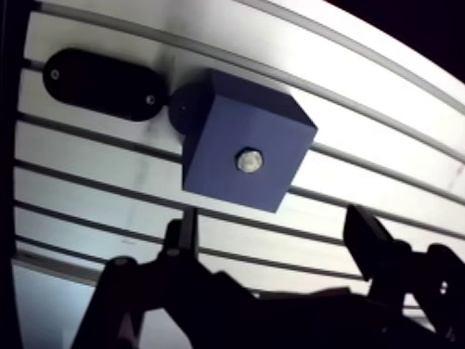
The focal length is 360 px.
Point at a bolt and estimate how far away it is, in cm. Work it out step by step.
Location: (249, 161)
Edge pixels: (237, 161), (262, 161)
Size in pixels = 262 - 237 = 25 px
Actual size ≈ 1.7 cm
Depth = focal length × actual size / size in pixels = 360 × 1.7 / 25 = 24.5 cm
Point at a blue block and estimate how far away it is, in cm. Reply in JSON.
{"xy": [227, 115], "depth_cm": 22.5}
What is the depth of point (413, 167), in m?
0.34
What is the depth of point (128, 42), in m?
0.26
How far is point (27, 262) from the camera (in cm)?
36.8
